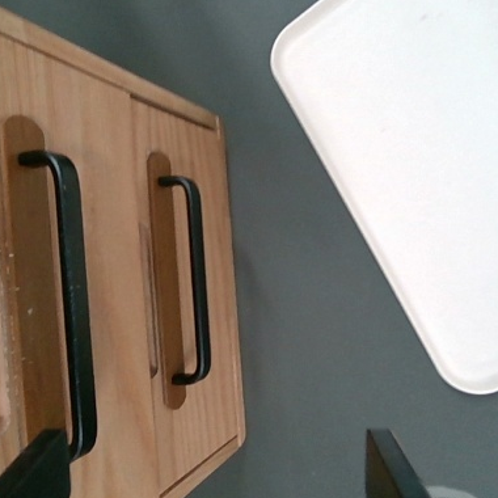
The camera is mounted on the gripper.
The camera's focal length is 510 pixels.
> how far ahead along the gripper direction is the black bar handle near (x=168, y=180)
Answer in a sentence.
For the fingertips to be even with the black bar handle near (x=168, y=180), the arm must advance 0.264 m.
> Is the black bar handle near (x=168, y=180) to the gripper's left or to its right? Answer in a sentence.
The black bar handle near (x=168, y=180) lies to the gripper's left.
